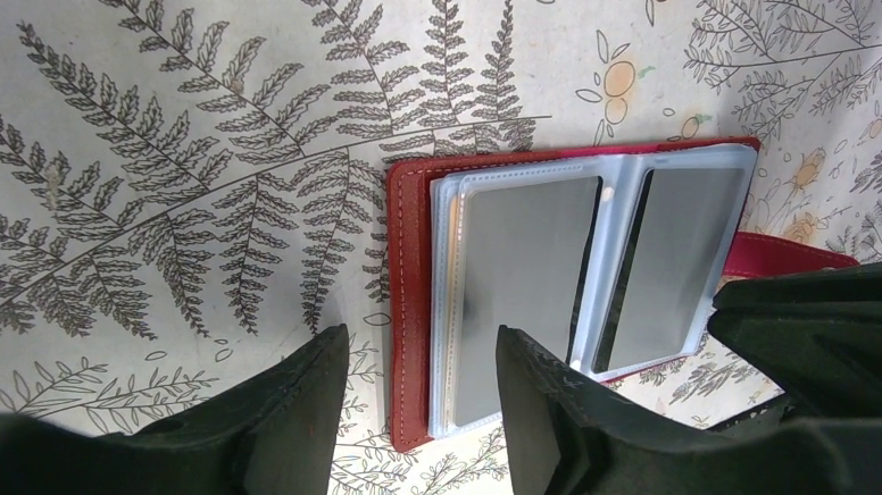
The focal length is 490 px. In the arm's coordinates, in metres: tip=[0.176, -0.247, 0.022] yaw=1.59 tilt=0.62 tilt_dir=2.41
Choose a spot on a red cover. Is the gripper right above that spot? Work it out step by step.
Red cover: pixel (796, 258)
Spot straight below the gripper: (416, 330)
Offset right in the image ≈ 0.174 m
Offset up in the image ≈ -0.001 m
Image right, in the arm's axes = (cos(yaw), sin(yaw)) = (cos(1.59), sin(1.59)) = (-0.019, 1.000)
Image up, in the arm's axes = (-sin(yaw), cos(yaw)) = (-1.000, -0.019)
Move = offset right · image right + offset up · image up = 0.174 · (-0.019, 1.000) + (-0.001) · (-1.000, -0.019) = (-0.002, 0.174) m
New position = tip + move = (0.176, -0.247) + (-0.002, 0.174) = (0.174, -0.073) m
Distance to move = √((-0.002)² + 0.174²) = 0.174 m
Lined up (within 0.02 m)? 0.174 ≥ 0.02, so no
